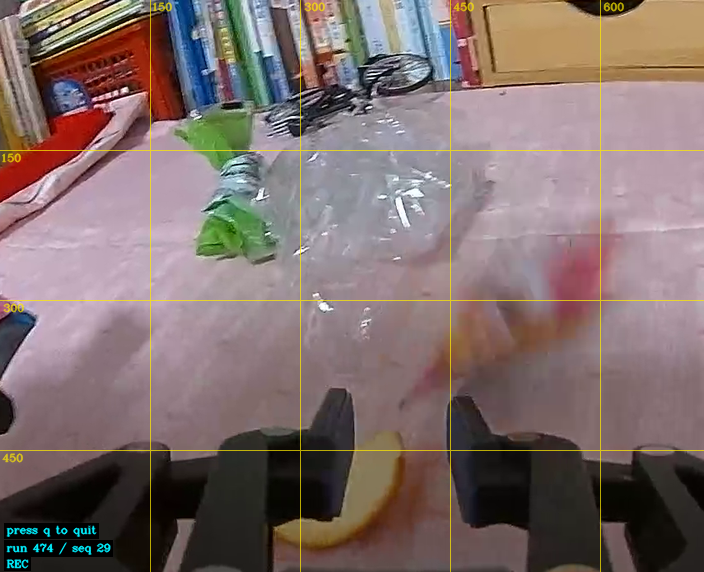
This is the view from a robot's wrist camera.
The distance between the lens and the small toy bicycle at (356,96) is 51 cm.
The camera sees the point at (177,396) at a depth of 27 cm.
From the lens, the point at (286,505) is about 9 cm away.
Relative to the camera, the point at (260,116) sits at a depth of 64 cm.
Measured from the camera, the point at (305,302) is 31 cm away.
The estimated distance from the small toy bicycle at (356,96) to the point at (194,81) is 27 cm.
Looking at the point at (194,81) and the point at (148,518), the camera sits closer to the point at (148,518).
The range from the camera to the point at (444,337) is 26 cm.
